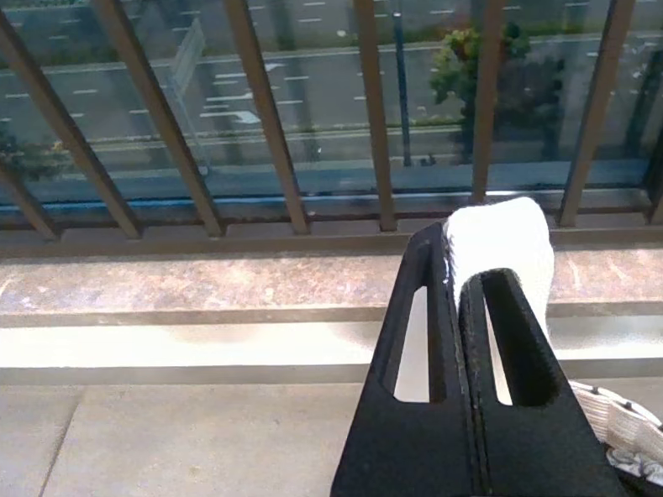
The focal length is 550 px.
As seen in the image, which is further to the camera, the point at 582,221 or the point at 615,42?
the point at 582,221

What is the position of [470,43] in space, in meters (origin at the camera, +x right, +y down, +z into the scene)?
(0.159, -0.234, 0.614)

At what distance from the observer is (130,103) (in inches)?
29.33

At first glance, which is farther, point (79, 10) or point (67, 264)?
point (67, 264)

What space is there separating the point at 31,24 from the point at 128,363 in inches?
23.71

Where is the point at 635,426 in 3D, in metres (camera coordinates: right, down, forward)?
(0.359, 0.210, 0.601)

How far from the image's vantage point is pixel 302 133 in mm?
751

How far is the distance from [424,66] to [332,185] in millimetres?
241

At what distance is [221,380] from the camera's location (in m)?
1.063

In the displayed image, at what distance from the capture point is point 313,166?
2.612ft

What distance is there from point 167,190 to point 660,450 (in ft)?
2.470

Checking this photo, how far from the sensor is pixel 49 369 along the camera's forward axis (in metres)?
1.100

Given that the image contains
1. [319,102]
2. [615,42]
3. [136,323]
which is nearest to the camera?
[615,42]

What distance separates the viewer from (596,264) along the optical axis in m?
0.782

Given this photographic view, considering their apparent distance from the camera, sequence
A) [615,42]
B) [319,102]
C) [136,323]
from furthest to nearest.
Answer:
[136,323] → [319,102] → [615,42]

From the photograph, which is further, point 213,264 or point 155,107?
point 213,264

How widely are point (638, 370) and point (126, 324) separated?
0.872 meters

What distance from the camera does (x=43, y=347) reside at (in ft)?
3.483

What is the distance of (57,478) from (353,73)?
877 millimetres

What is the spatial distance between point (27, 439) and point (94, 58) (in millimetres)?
755

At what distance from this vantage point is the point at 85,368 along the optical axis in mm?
1080

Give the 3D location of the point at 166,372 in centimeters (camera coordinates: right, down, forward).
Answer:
(-30.2, 23.2, 106.2)

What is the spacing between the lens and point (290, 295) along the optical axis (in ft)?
2.773
